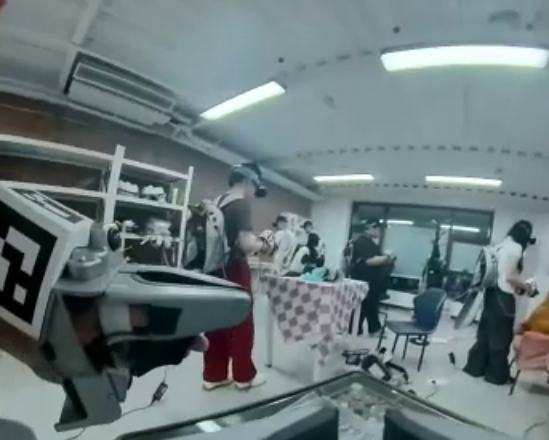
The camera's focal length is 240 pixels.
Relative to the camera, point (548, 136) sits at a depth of 1.81 m.
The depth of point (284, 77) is 2.83 m.
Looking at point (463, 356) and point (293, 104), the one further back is point (293, 104).
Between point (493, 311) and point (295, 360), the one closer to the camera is point (493, 311).
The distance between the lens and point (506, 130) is 2.17 m.
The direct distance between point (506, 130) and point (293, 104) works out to 2.81 m.
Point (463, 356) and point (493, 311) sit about 1.08 m from each other.
